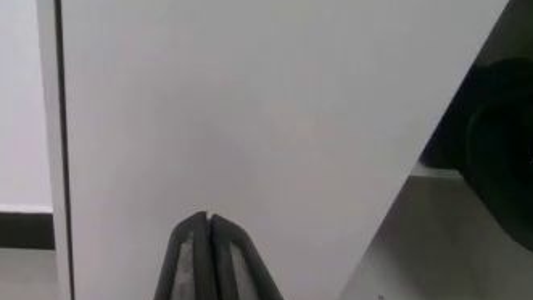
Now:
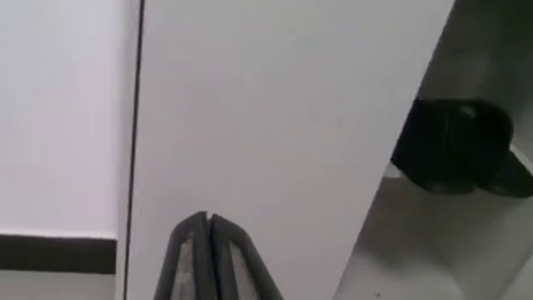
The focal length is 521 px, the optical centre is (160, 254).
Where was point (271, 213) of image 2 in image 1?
[248, 226]
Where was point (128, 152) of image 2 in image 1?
[47, 153]
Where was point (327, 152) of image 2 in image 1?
[325, 153]
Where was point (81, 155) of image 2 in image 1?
[32, 119]
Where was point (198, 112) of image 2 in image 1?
[143, 100]
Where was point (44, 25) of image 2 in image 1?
out of view
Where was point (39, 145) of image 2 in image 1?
out of view
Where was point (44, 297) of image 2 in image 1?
out of view
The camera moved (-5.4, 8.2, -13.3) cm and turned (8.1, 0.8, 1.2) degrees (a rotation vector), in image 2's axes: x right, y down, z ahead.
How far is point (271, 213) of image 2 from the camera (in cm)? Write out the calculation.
Same point in image 1: (248, 226)
Lens distortion: small
With the camera's turn undone = (248, 226) rotated by (-8.1, -0.8, -1.2) degrees = (241, 298)
Disparity in y = 298 - 213 = 85 px
Pixels from centre = 298 - 254 = 44 px
Depth = (focal length · move down - pixels from centre · move ahead) / disparity = (521 · 8.2 - 44 · (-13.3)) / 85 = (4272.2 - (-585.2)) / 85 = 4857.4 / 85 = 57.1 cm
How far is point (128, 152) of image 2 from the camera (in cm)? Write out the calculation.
Same point in image 1: (47, 153)
Lens distortion: small
With the camera's turn undone = (47, 153) rotated by (-8.1, -0.8, -1.2) degrees = (40, 230)
Disparity in x = 40 - 128 = -88 px
Pixels from centre = 40 - 160 = -120 px
Depth = (focal length · move right - pixels from centre · move ahead) / disparity = (521 · (-5.4) - (-120) · (-13.3)) / (-88) = (-2813.4 - 1596) / (-88) = -4409.4 / (-88) = 50.1 cm
